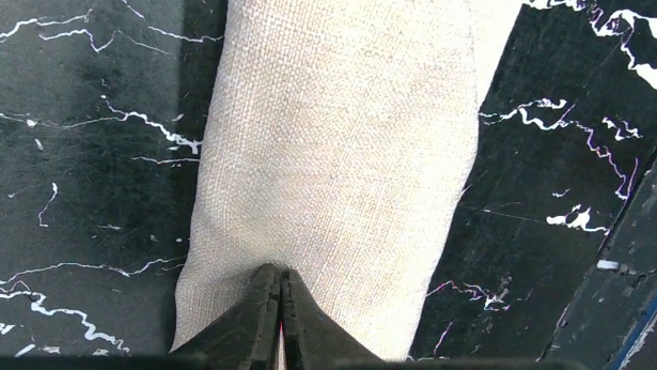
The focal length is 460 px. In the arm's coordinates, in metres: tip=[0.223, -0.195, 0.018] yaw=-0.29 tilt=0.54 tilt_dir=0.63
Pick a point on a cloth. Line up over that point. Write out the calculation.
Cloth: at (362, 49)
Going straight down, the gripper lands at: (271, 263)
Error right in the picture ≈ 0.017 m
Error up in the picture ≈ 0.070 m
Picture right, in the arm's axes = (cos(yaw), sin(yaw)) = (cos(-0.29), sin(-0.29)) = (0.958, -0.286)
Picture up, in the arm's axes = (-sin(yaw), cos(yaw)) = (0.286, 0.958)
Move = error right · picture right + error up · picture up = 0.017 · (0.958, -0.286) + 0.070 · (0.286, 0.958) = (0.036, 0.062) m
Goal = tip + move = (0.223, -0.195) + (0.036, 0.062) = (0.259, -0.133) m
Length of the move = √(0.036² + 0.062²) = 0.072 m
Lined up before moving (within 0.02 m)? 0.072 ≥ 0.02, so no
